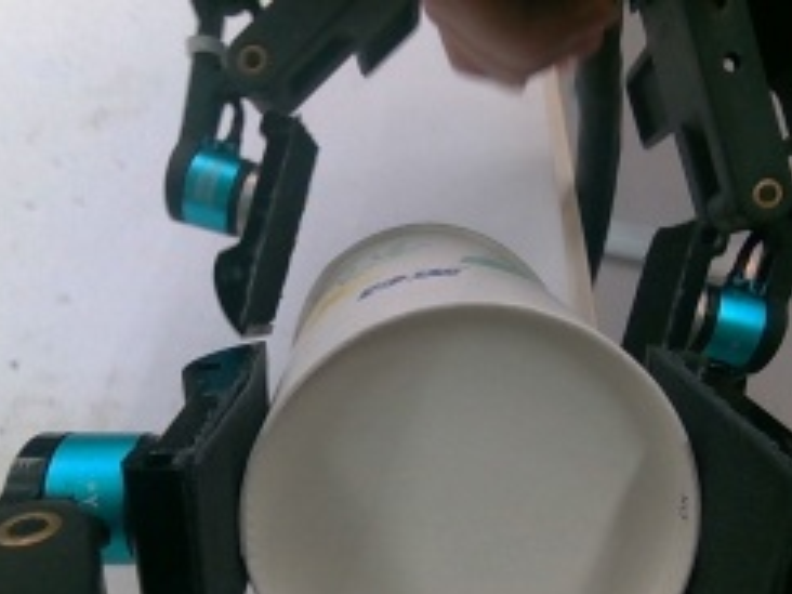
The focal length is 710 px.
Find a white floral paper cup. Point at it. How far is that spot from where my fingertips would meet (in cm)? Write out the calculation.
Where the fingertips would meet: pixel (453, 435), depth ~ 11.4 cm
White floral paper cup: pixel (469, 501), depth ~ 8.4 cm
Ahead = object depth - fingertip depth = 8.4 - 11.4 = -3.0 cm
Right of the fingertips ~ -0.1 cm
Down from the fingertips ~ 0.6 cm
Distance = sqrt(ahead**2 + right**2 + down**2) = sqrt((-3.0)**2 + (-0.1)**2 + 0.6**2) = 3.1 cm
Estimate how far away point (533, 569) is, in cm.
8.5
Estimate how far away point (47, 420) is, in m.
0.23
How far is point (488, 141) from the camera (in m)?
0.35
